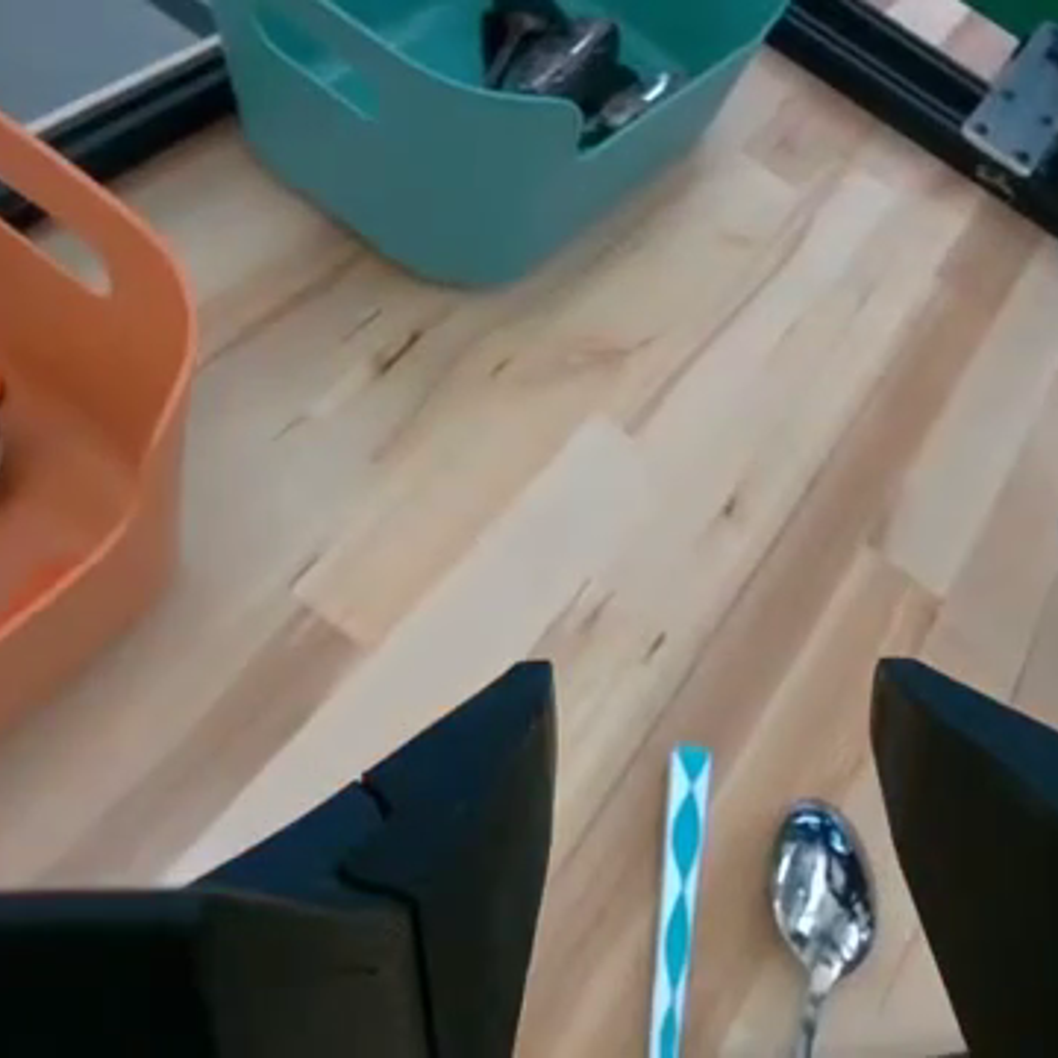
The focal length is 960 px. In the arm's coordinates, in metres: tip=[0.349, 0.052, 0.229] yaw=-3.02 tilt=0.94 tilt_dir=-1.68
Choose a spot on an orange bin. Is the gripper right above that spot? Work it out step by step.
Orange bin: at (27, 506)
Where the gripper would land: (444, 974)
Error right in the image ≈ -0.160 m
Error up in the image ≈ 0.140 m
Image right, in the arm's axes = (cos(yaw), sin(yaw)) = (cos(-3.02), sin(-3.02)) = (-0.993, -0.121)
Image up, in the arm's axes = (-sin(yaw), cos(yaw)) = (0.121, -0.993)
Move = error right * image right + error up * image up = -0.160 * (-0.993, -0.121) + 0.140 * (0.121, -0.993) = (0.176, -0.120) m
Target = tip + move = (0.349, 0.052) + (0.176, -0.120) = (0.525, -0.068) m
Length of the move = sqrt(0.176^2 + (-0.120)^2) = 0.213 m
Lined up (within 0.02 m)? 0.213 >= 0.02, so no
